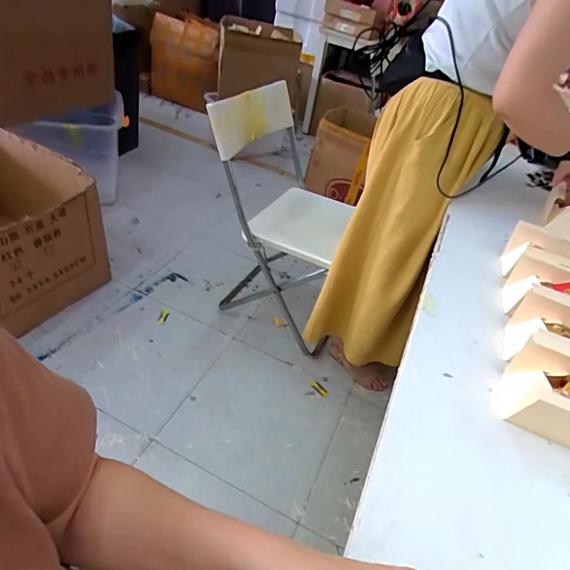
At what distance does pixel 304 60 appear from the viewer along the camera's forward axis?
2507mm

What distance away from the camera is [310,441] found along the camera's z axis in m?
1.16

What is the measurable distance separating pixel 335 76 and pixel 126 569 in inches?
110.87

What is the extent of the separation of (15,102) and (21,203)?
349 mm

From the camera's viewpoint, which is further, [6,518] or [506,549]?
[506,549]

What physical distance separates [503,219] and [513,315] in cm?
38.5

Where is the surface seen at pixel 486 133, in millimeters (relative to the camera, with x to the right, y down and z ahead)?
(424, -318, 837)

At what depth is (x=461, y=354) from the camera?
543mm

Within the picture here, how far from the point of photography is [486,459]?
0.43 metres

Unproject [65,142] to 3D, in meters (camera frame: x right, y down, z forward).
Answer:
(-0.827, -0.537, 1.502)

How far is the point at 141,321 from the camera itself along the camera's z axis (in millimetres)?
1369

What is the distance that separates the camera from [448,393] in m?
0.49

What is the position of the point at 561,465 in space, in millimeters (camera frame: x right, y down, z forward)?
(301, 196, 433)

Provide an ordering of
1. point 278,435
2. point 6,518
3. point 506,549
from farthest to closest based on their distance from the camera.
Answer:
1. point 278,435
2. point 506,549
3. point 6,518

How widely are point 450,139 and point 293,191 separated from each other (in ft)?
2.19

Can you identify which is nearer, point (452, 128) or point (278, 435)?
point (452, 128)

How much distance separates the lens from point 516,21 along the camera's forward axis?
0.73 metres

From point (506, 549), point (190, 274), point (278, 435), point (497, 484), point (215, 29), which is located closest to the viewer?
point (506, 549)

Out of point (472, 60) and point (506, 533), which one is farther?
point (472, 60)

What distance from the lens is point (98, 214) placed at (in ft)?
4.20

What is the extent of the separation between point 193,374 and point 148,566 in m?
0.99

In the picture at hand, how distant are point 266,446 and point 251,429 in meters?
0.06

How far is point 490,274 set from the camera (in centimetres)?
70.0
